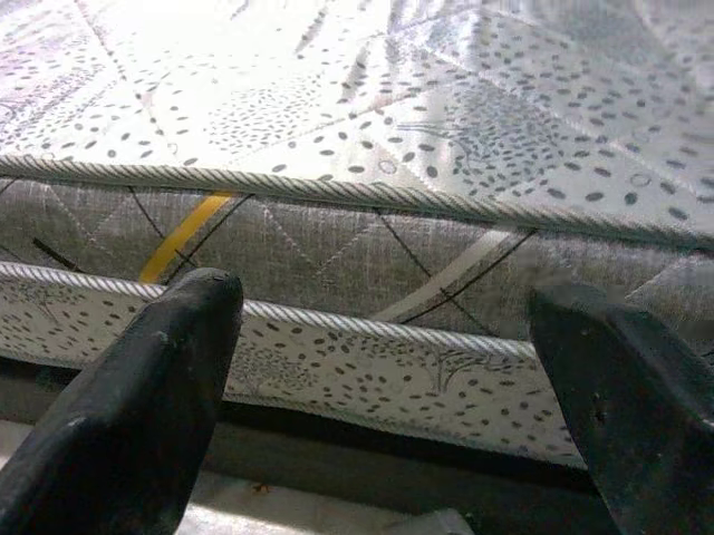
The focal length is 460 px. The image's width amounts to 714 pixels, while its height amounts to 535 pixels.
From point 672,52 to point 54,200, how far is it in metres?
0.422

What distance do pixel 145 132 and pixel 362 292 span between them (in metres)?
0.170

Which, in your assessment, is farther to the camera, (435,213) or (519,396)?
(519,396)

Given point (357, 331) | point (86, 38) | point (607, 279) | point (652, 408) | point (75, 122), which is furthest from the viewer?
point (86, 38)

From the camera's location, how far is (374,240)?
8.73 inches

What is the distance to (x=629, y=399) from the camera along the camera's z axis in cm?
6.7

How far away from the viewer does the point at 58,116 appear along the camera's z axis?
30.3 centimetres

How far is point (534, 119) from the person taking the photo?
26.2 centimetres

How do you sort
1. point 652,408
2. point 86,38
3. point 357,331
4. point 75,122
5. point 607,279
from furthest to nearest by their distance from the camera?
point 86,38, point 75,122, point 357,331, point 607,279, point 652,408

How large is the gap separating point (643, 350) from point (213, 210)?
0.213m

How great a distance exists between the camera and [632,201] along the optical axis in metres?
0.210

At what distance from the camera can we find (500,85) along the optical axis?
294 millimetres

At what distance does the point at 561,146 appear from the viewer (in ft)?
0.796

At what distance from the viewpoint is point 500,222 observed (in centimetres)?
20.9

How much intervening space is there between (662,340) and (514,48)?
12.68 inches

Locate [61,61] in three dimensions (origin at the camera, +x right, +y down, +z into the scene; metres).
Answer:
(-0.244, -0.168, 0.369)

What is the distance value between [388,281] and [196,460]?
157 millimetres

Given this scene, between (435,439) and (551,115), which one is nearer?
(551,115)

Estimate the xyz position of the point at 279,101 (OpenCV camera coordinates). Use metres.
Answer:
(-0.053, -0.106, 0.292)

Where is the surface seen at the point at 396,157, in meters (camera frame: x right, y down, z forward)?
(0.019, -0.058, 0.241)

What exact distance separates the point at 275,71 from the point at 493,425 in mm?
286

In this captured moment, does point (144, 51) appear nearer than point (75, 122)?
No

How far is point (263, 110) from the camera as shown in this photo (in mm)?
284
